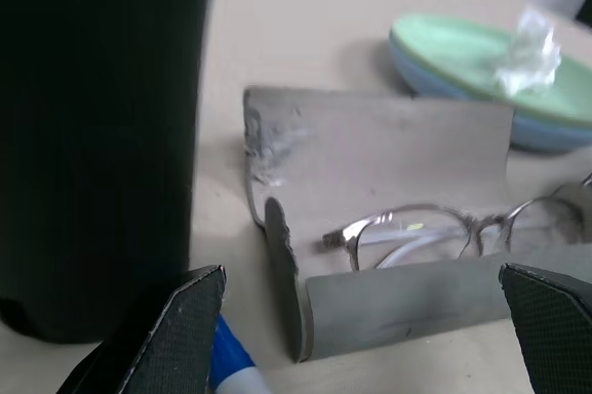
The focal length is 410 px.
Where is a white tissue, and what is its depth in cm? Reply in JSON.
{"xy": [529, 62], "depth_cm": 28.3}
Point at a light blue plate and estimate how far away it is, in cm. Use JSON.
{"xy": [425, 79], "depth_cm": 26.7}
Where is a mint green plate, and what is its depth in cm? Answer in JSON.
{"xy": [459, 50], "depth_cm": 35.3}
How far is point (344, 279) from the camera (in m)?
0.118
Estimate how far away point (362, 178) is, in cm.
19.0
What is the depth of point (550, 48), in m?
0.280
